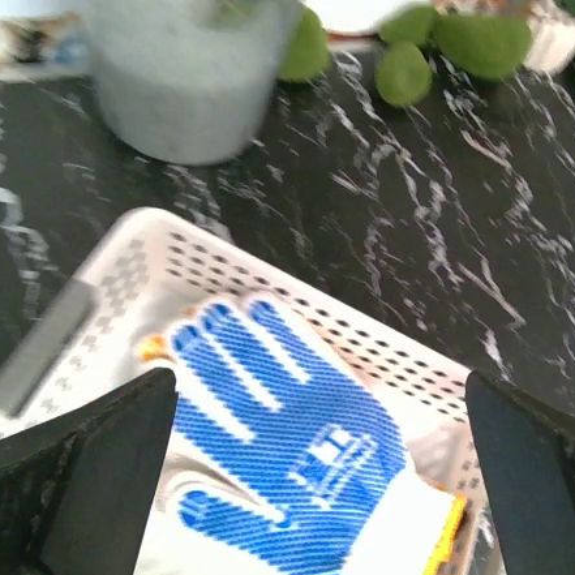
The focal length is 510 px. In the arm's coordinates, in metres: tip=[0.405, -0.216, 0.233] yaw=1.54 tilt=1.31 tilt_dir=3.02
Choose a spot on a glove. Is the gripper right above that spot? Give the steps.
Glove: at (337, 507)
Spot straight below the gripper: (227, 467)
Gap right in the image ≈ 0.067 m
Gap up in the image ≈ -0.023 m
Image right, in the arm's axes = (cos(yaw), sin(yaw)) = (cos(1.54), sin(1.54)) = (0.031, 1.000)
Image up, in the arm's axes = (-sin(yaw), cos(yaw)) = (-1.000, 0.031)
Move = gap right × image right + gap up × image up = 0.067 × (0.031, 1.000) + (-0.023) × (-1.000, 0.031) = (0.025, 0.066) m
Target = tip + move = (0.405, -0.216) + (0.025, 0.066) = (0.430, -0.150) m
Distance to move = √(0.025² + 0.066²) = 0.071 m
Lined up (within 0.02 m)? 0.071 ≥ 0.02, so no
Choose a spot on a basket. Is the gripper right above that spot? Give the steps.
Basket: at (157, 264)
Spot straight below the gripper: (227, 467)
Gap right in the image ≈ -0.059 m
Gap up in the image ≈ 0.133 m
Image right, in the arm's axes = (cos(yaw), sin(yaw)) = (cos(1.54), sin(1.54)) = (0.031, 1.000)
Image up, in the arm's axes = (-sin(yaw), cos(yaw)) = (-1.000, 0.031)
Move = gap right × image right + gap up × image up = -0.059 × (0.031, 1.000) + 0.133 × (-1.000, 0.031) = (-0.135, -0.055) m
Target = tip + move = (0.405, -0.216) + (-0.135, -0.055) = (0.270, -0.271) m
Distance to move = √((-0.135)² + (-0.055)²) = 0.146 m
Lined up (within 0.02 m)? 0.146 ≥ 0.02, so no
